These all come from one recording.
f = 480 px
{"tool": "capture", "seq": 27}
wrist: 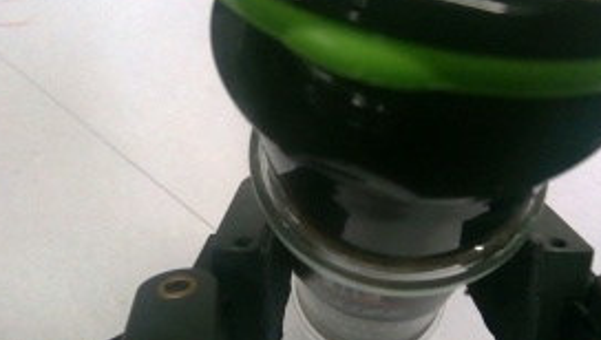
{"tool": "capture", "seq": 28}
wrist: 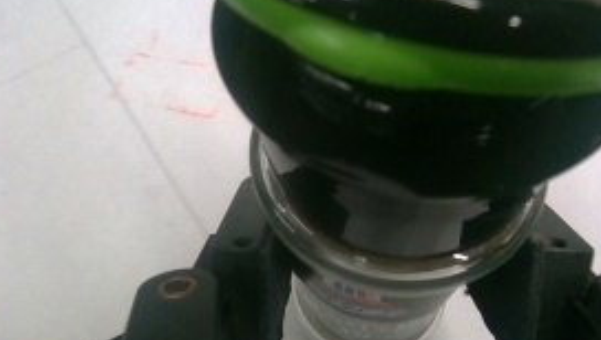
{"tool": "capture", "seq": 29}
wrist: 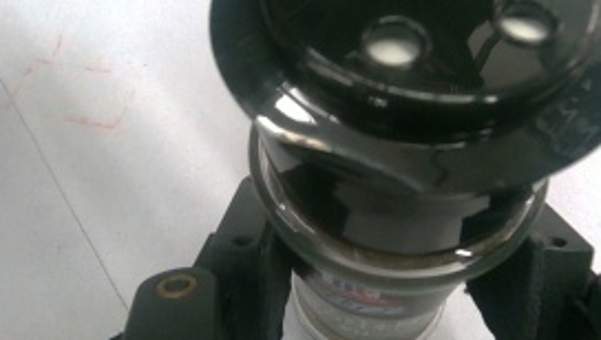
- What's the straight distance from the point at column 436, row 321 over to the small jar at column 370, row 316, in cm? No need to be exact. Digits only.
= 6
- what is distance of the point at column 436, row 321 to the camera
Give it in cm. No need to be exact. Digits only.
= 13
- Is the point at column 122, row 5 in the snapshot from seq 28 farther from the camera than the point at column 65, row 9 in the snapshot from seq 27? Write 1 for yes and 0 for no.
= 0
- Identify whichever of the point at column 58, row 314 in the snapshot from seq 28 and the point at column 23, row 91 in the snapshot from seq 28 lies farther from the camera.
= point at column 23, row 91 in the snapshot from seq 28
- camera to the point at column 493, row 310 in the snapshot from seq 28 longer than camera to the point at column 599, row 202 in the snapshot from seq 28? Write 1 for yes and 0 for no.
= 0
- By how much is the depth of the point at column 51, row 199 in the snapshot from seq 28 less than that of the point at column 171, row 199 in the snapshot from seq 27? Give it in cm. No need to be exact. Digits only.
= 4
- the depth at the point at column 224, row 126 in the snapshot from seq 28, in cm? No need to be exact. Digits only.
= 18
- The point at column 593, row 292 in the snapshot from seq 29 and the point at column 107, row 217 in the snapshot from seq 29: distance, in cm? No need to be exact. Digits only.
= 13
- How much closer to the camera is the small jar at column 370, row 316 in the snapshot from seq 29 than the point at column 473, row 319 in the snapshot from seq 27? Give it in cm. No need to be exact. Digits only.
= 9
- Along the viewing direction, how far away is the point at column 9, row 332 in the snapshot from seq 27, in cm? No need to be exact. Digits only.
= 19
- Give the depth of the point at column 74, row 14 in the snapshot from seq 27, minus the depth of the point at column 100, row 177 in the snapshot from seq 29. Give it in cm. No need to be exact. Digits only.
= 13
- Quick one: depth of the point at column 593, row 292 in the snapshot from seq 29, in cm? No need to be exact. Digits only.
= 7
